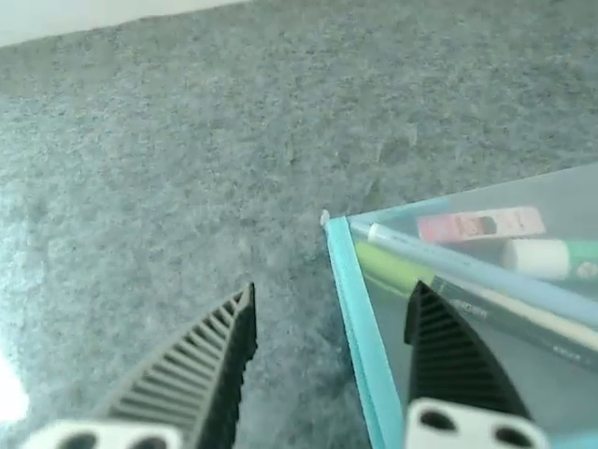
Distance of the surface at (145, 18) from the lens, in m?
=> It's about 0.364 meters away.
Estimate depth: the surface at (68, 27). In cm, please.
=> The depth is 37.4 centimeters.
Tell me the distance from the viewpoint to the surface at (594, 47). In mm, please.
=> Depth: 269 millimeters.
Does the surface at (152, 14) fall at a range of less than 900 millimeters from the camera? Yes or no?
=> Yes.
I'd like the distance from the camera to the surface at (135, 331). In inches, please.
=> It's about 8.1 inches away.
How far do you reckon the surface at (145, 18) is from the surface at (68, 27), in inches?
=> 2.9 inches or so.
